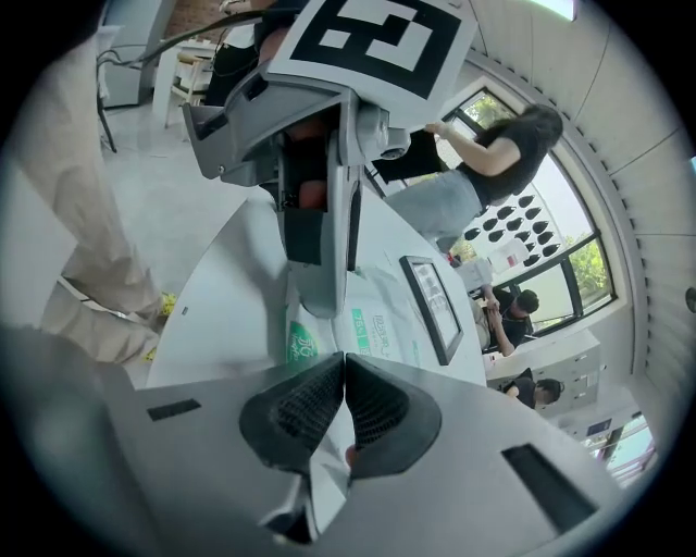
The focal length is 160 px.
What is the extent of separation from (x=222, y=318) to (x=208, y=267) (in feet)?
0.13

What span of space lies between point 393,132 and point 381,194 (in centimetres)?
278.9

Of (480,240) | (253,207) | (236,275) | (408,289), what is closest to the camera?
(236,275)

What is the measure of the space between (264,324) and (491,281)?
215.6 cm

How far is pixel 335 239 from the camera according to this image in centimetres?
9.8

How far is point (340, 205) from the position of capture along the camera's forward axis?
93 millimetres

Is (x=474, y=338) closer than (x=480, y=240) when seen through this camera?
Yes

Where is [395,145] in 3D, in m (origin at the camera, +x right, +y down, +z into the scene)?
(0.036, -0.099, 0.106)

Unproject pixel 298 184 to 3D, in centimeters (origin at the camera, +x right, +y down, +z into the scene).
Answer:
(-3.2, -5.6, 9.4)

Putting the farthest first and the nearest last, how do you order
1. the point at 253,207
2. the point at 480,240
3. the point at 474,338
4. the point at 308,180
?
1. the point at 480,240
2. the point at 474,338
3. the point at 253,207
4. the point at 308,180

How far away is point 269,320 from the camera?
0.12 metres

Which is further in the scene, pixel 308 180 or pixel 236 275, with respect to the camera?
pixel 236 275

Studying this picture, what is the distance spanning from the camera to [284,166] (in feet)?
0.30

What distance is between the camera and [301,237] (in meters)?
0.10

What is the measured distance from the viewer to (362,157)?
9.6 cm

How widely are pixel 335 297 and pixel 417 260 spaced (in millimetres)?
247

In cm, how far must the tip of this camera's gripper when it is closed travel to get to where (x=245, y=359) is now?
6.5

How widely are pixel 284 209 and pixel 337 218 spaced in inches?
1.36

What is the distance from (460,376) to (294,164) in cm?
43.8

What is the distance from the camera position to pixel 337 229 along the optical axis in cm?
9.6

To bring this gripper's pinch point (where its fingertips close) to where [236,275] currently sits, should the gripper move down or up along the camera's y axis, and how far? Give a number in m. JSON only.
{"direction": "up", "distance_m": 0.051}

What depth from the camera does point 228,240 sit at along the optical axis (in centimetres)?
11.9

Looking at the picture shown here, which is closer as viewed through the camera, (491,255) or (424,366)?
(424,366)

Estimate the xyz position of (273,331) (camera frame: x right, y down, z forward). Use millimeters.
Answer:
(-56, 44, 113)

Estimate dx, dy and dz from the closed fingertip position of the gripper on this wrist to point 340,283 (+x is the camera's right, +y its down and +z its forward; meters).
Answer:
(0.002, -0.046, 0.004)

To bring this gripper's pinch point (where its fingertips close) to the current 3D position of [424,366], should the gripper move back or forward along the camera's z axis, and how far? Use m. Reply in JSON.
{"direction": "forward", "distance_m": 0.106}

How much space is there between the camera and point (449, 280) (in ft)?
1.52
